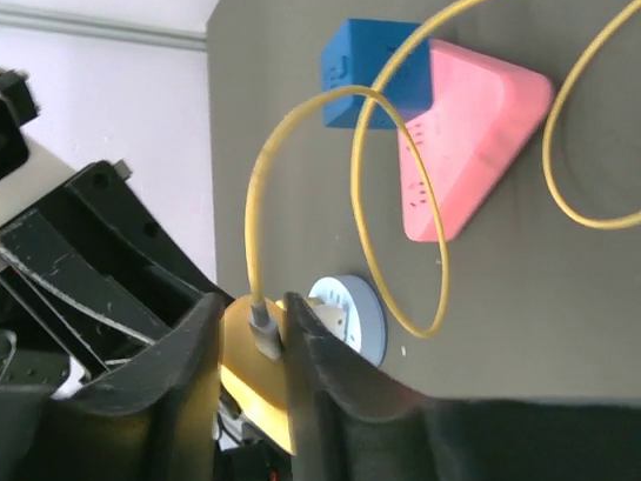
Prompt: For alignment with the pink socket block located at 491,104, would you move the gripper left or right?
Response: Going by the photo, right.

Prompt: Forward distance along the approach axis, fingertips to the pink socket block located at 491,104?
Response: I'd say 5.4 inches.

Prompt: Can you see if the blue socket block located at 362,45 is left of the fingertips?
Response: no

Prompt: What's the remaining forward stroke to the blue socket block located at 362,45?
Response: I'd say 8.0 inches.

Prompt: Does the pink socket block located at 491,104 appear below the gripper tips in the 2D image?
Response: No.

